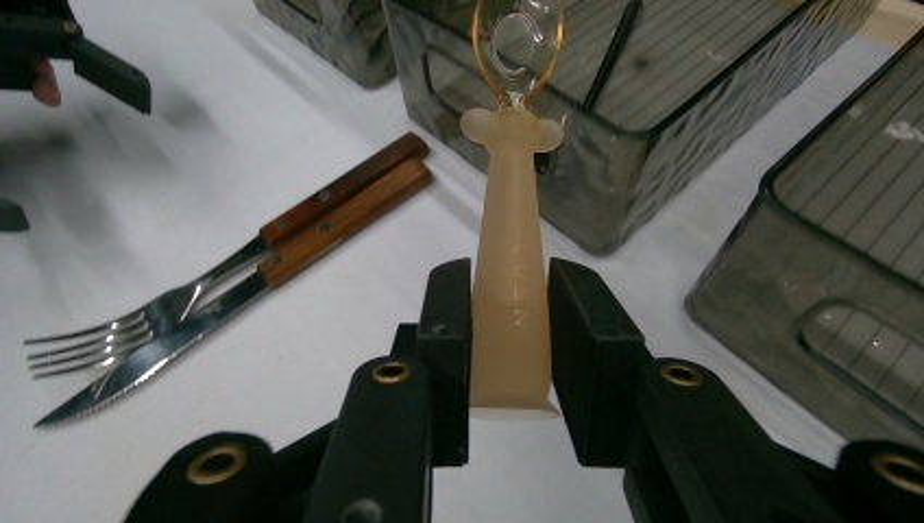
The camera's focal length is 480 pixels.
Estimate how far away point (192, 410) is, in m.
0.198
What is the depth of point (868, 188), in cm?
22.6
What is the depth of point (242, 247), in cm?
23.5
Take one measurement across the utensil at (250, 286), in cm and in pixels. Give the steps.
Real size ≈ 19.8 cm
Edges: (53, 424), (423, 166)
Apparent size = √((423 − 53)² + (424 − 166)²) = 451 px
